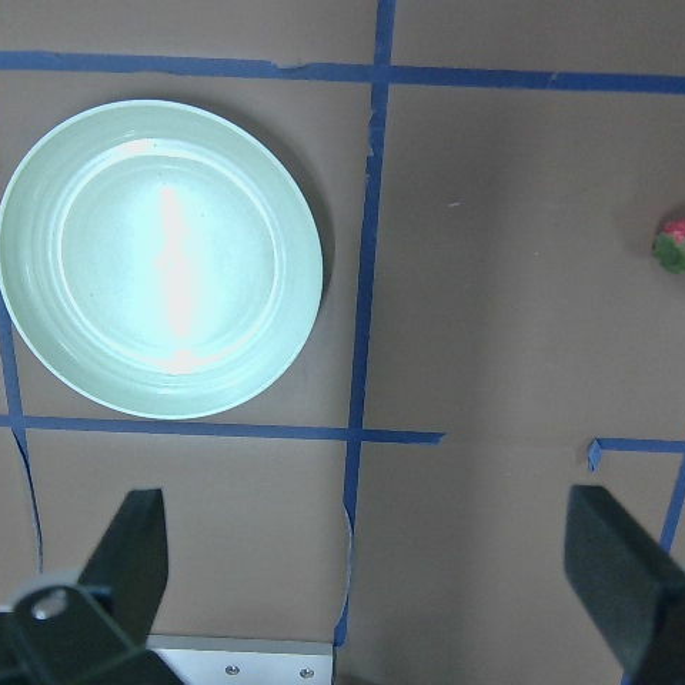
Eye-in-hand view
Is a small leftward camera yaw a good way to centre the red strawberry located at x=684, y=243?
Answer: No.
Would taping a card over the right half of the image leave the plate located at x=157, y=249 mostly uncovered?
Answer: Yes.
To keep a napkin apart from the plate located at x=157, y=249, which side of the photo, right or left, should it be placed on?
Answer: Right.
